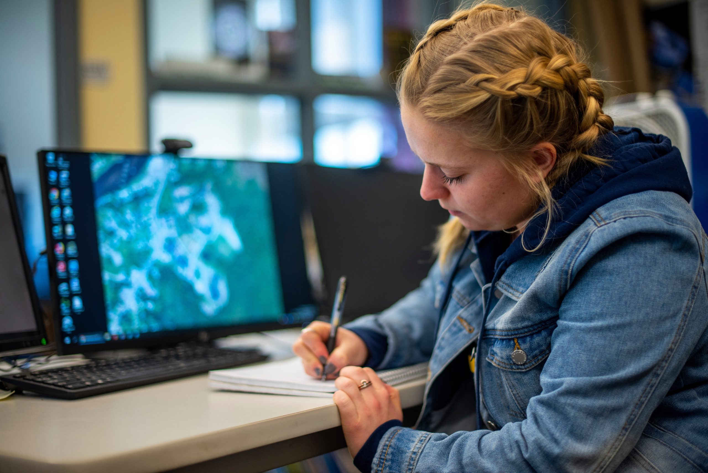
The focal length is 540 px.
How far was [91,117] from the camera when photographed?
2277 millimetres

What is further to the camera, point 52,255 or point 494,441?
point 52,255

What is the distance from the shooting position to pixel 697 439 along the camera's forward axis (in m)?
0.65

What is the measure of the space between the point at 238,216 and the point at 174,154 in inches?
7.2

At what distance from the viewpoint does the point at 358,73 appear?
311 centimetres

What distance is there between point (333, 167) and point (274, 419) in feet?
2.39

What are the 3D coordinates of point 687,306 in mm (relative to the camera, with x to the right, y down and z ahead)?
(374, 79, 610)

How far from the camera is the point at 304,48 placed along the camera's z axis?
2.88m

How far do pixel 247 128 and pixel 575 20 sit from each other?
1988 mm

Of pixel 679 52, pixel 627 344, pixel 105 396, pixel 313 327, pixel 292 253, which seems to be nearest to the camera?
pixel 627 344

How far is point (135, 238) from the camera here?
1022 mm

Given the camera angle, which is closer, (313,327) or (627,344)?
(627,344)

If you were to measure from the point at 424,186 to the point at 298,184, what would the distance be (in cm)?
53

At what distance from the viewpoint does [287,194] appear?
4.11 feet

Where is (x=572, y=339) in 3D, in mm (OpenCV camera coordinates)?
(251, 118, 623)

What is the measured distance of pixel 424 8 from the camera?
133 inches

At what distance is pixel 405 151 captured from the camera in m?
3.21

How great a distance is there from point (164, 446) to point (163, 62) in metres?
2.34

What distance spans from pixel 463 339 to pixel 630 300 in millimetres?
297

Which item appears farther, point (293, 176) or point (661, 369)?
point (293, 176)

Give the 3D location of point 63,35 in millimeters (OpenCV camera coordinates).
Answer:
(-1179, -813, 2201)

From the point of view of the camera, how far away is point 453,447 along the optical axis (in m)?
0.67

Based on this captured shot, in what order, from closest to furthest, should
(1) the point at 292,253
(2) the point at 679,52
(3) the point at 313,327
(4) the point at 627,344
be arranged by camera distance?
(4) the point at 627,344 < (3) the point at 313,327 < (1) the point at 292,253 < (2) the point at 679,52
